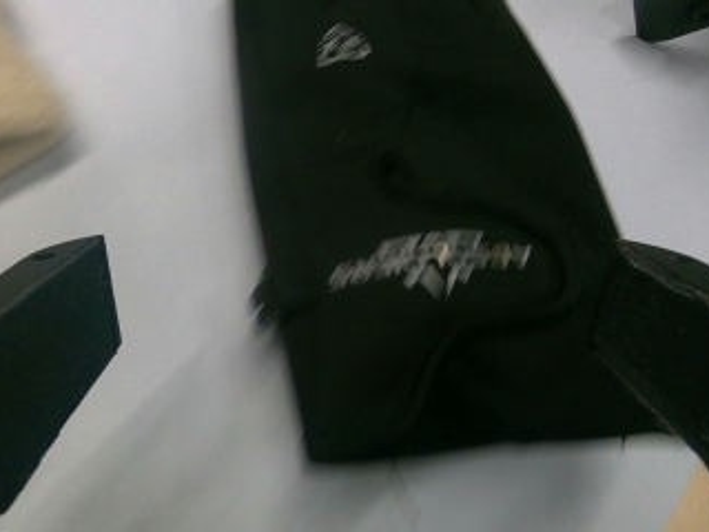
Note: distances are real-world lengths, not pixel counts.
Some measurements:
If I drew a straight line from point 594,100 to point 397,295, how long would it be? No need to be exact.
Close to 15cm.
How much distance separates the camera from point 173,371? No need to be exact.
13cm from the camera.
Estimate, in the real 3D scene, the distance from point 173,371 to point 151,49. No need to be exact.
approx 12cm
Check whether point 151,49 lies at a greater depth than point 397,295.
yep
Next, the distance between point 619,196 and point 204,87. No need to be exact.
roughly 16cm
